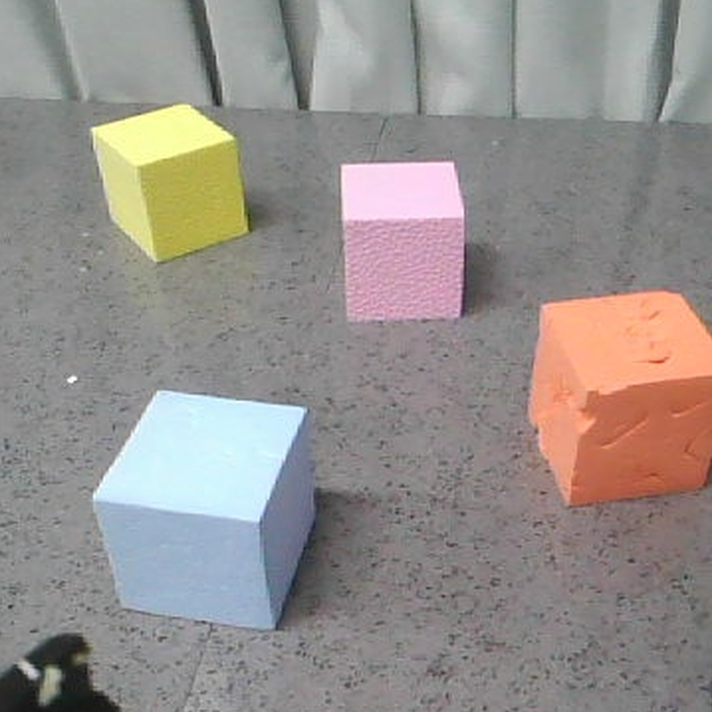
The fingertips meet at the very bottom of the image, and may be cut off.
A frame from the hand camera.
What's the distance from the claw tips to the rough block at pixel <401, 209> (cm)? 39.1 cm
